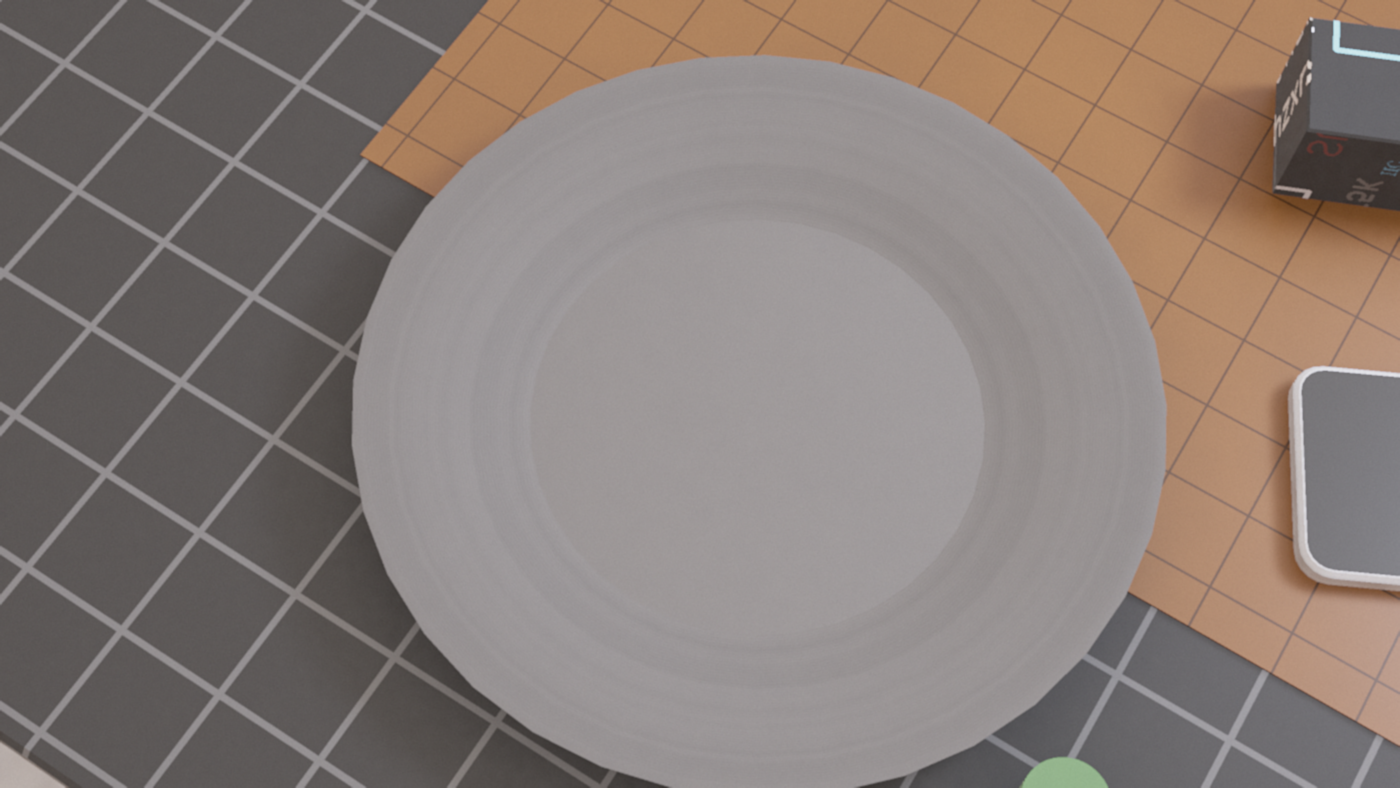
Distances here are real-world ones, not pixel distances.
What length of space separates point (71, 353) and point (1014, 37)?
0.32 m

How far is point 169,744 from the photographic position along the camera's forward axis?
0.53 metres

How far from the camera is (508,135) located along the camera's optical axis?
0.59m

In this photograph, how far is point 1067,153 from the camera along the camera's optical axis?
2.026 ft

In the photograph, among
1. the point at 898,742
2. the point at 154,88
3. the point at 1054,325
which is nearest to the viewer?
the point at 898,742

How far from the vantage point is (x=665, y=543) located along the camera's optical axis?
55.5cm

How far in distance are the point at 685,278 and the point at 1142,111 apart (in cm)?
16.5

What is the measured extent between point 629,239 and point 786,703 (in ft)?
0.52

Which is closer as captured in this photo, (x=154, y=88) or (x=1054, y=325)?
(x=1054, y=325)

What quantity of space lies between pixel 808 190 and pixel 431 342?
130mm

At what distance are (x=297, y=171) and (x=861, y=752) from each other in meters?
0.26

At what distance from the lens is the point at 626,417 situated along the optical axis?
0.57m

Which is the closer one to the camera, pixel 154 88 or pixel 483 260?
pixel 483 260

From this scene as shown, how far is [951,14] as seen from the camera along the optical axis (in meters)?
0.64

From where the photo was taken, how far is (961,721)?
51.7cm

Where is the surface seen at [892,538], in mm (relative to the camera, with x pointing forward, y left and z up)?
(556, -57, -43)

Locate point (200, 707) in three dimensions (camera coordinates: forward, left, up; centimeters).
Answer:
(53.8, 14.3, -9.0)

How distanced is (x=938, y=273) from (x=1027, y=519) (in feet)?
0.28

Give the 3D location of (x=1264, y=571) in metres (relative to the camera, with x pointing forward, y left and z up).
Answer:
(0.557, -0.167, -0.052)

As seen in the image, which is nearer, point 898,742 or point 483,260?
point 898,742

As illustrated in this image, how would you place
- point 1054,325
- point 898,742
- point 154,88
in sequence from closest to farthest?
point 898,742 < point 1054,325 < point 154,88

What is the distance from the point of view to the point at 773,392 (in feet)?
1.89

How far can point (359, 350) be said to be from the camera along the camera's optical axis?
1.923 ft
